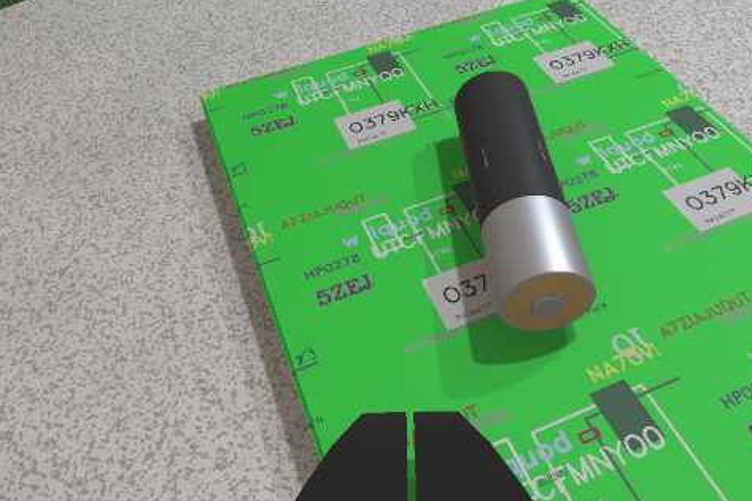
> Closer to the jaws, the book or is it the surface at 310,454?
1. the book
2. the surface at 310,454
2. the surface at 310,454
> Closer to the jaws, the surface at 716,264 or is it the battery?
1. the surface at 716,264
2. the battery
2. the battery
